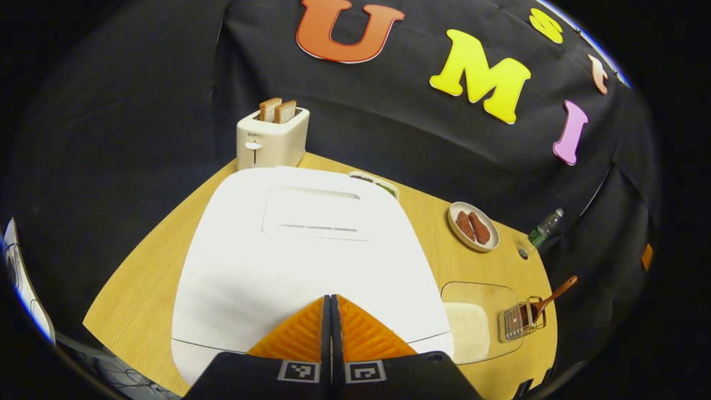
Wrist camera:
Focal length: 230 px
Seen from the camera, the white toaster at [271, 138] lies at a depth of 39.2 cm.
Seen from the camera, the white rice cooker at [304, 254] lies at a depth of 18.0 cm.
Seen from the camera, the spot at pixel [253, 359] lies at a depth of 6.2 cm.
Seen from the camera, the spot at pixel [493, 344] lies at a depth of 28.8 cm.
